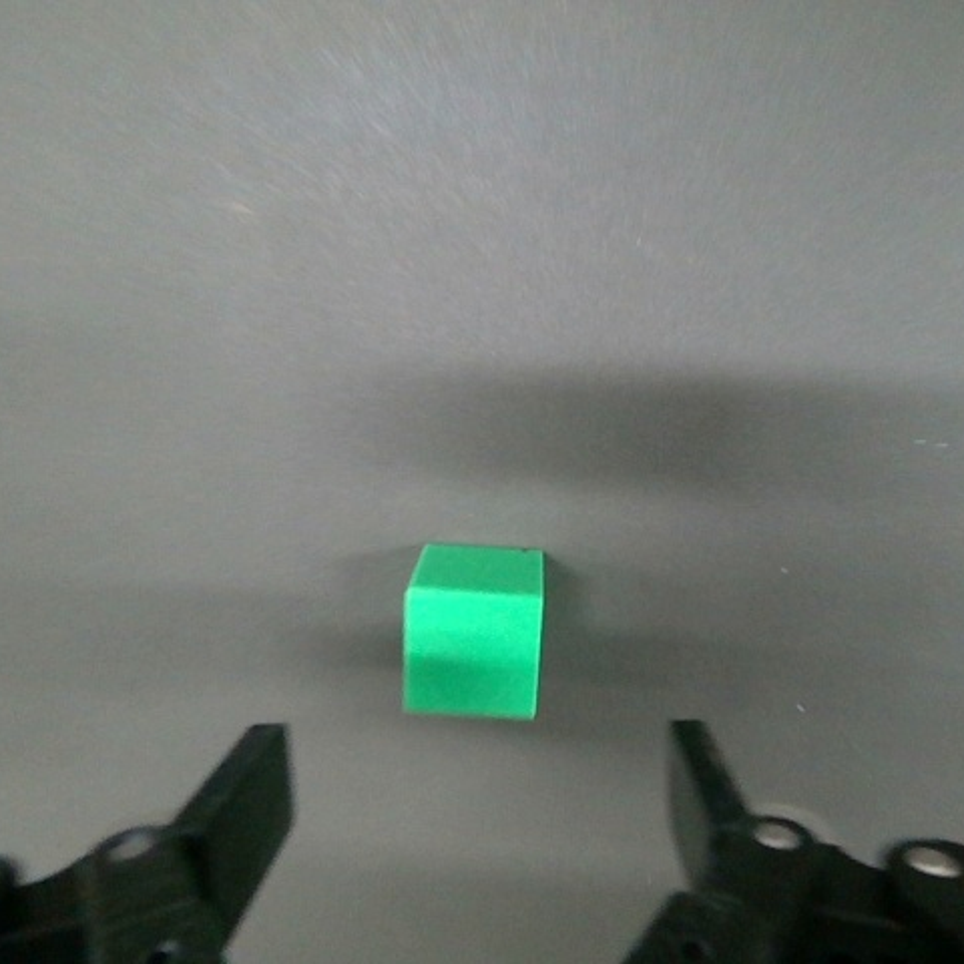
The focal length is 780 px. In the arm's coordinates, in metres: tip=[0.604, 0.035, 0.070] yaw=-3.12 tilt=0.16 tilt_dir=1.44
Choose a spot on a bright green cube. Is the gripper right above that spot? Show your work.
Bright green cube: pixel (472, 603)
Going straight down, the gripper lands at: (492, 706)
Offset right in the picture ≈ -0.003 m
Offset up in the picture ≈ 0.028 m
Picture right, in the arm's axes = (cos(yaw), sin(yaw)) = (cos(-3.12), sin(-3.12)) = (-1.000, -0.022)
Picture up, in the arm's axes = (-sin(yaw), cos(yaw)) = (0.022, -1.000)
Move = offset right * picture right + offset up * picture up = -0.003 * (-1.000, -0.022) + 0.028 * (0.022, -1.000) = (0.004, -0.028) m
Target = tip + move = (0.604, 0.035) + (0.004, -0.028) = (0.608, 0.007) m
Distance to move = sqrt(0.004^2 + (-0.028)^2) = 0.028 m
Lined up (within 0.02 m)? 0.028 >= 0.02, so no
